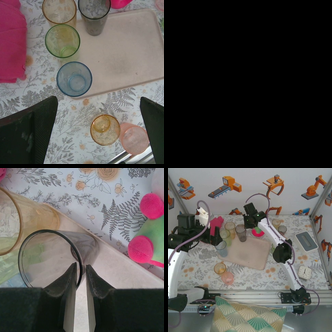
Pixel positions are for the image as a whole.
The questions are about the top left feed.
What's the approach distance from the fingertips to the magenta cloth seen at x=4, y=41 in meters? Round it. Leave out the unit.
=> 0.24
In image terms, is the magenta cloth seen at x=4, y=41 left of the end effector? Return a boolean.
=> true
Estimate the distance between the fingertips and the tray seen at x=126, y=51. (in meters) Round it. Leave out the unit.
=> 0.37
